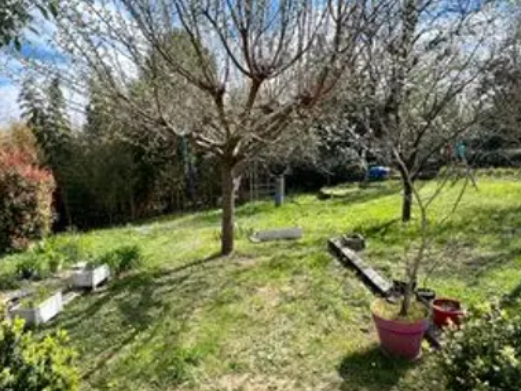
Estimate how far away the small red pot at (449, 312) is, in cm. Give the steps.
Endpoints: (430, 313), (464, 313)
Physical size: about 26.7 cm
Size in the image = 464 - 430 = 34 px
Focal length: about 420 px
Distance from the camera = focal length * physical size / size in the image = 420 * 26.7 / 34 = 329.8 cm
